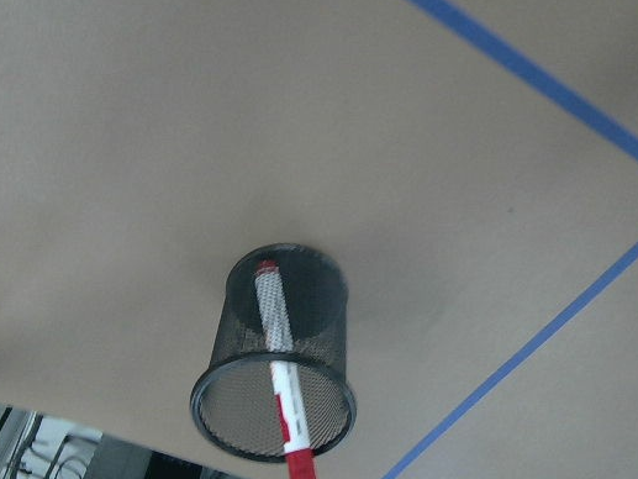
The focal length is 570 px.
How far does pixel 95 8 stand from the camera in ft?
0.947

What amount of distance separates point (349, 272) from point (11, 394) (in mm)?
301

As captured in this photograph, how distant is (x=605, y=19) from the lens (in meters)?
0.283

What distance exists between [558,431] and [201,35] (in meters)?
0.422

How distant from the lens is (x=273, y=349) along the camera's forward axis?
30.3 cm

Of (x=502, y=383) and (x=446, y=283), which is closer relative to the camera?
(x=446, y=283)

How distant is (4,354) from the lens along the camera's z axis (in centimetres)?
44.2

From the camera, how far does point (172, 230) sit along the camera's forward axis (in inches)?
14.43

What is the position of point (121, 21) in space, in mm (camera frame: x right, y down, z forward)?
(-98, -108, 292)

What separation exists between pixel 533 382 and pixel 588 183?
0.184 m

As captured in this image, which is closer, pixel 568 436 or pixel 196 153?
pixel 196 153

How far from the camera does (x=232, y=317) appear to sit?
0.341 metres

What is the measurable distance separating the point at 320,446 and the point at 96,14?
0.267 meters

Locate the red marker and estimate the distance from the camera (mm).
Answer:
(281, 374), 310 mm

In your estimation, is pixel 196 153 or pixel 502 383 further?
pixel 502 383

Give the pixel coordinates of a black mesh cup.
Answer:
[230,336]

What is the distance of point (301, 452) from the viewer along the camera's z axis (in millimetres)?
310

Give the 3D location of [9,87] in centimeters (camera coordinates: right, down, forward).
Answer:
(-16.5, -8.1, 31.4)

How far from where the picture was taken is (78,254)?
381 mm
